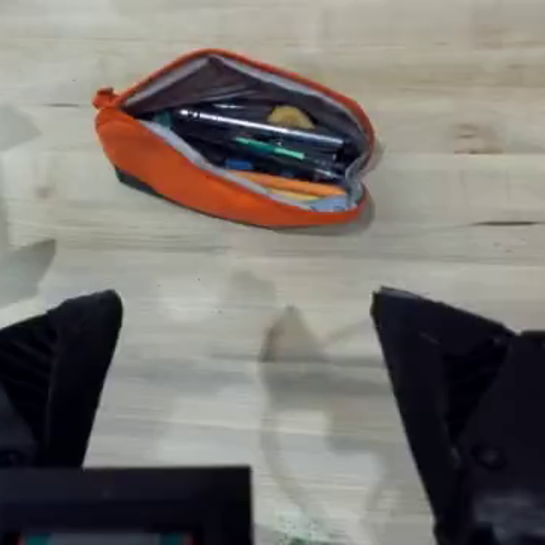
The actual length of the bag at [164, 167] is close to 21.5cm.
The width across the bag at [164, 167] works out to 12.0cm.
